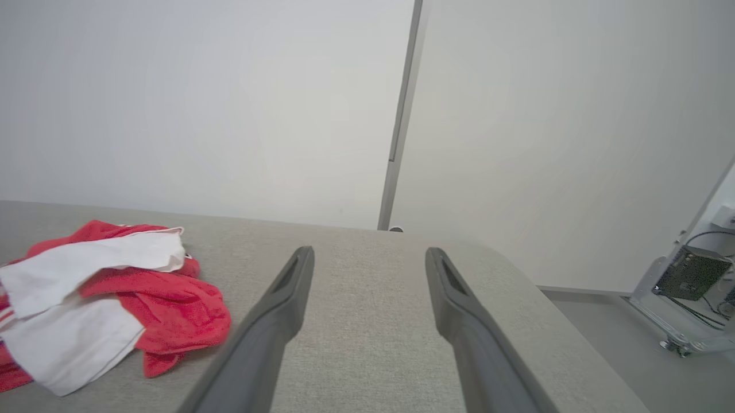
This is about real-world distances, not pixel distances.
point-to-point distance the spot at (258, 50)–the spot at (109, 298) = 49 centimetres
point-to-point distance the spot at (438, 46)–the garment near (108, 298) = 65 centimetres
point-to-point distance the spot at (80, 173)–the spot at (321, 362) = 74 centimetres
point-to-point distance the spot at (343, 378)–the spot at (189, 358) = 13 centimetres
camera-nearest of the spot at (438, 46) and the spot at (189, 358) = The spot at (189, 358)
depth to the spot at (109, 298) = 22 centimetres
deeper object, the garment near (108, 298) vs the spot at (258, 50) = The spot at (258, 50)
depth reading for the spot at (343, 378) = 24 centimetres
